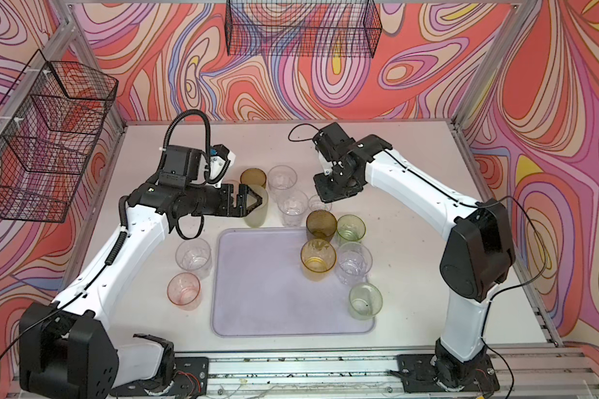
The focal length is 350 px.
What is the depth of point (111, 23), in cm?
98.2
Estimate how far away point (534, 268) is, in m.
0.921
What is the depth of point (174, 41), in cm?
103.8
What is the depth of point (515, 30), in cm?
97.3
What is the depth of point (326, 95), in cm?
119.9
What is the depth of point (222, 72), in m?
1.116
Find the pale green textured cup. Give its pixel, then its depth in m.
(365, 299), 0.847 m
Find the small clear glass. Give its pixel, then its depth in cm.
(331, 299), 85.9 cm
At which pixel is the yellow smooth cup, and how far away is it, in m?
(317, 256), 0.916 m
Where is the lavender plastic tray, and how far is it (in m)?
(261, 286), 0.870 m
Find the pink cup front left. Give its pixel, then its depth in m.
(184, 289), 0.860 m
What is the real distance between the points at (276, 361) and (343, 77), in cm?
81.9
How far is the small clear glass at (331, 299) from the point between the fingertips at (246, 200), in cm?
32.3
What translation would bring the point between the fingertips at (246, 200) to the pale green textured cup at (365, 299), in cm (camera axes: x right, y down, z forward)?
28.1, 24.0, 4.4
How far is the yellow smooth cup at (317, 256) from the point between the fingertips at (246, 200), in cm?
26.2
